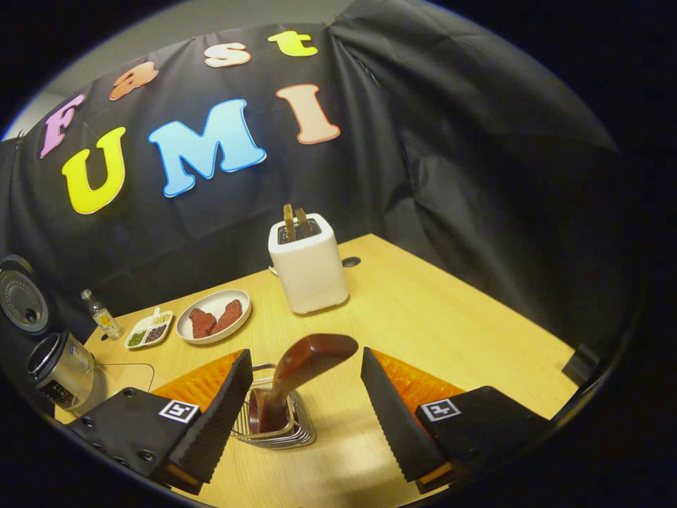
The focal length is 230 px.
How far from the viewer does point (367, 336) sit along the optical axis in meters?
0.33

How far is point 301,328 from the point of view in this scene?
14.94 inches

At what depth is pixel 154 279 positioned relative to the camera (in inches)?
23.54

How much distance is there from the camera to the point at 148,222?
545 mm

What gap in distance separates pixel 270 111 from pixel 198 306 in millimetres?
731

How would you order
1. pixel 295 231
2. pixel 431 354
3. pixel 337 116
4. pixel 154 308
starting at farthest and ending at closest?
pixel 337 116 > pixel 154 308 > pixel 295 231 > pixel 431 354

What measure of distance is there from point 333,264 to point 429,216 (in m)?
0.54

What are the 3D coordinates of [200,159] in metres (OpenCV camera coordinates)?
(-0.424, -0.350, 0.562)

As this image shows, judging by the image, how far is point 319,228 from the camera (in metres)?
0.40

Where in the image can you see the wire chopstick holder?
(277, 427)

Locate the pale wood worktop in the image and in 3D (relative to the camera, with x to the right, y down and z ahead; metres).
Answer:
(453,317), at (0.190, 0.114, 0.322)

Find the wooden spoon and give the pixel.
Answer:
[296, 372]

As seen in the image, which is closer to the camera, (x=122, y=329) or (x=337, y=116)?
(x=122, y=329)

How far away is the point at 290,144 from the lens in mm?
658

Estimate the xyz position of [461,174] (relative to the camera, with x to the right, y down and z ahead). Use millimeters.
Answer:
(424, -299, 639)

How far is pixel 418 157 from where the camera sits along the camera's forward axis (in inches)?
29.18

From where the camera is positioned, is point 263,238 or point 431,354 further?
point 263,238

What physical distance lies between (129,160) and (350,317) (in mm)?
863

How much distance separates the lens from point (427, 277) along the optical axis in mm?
446

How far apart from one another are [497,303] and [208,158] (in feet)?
2.81
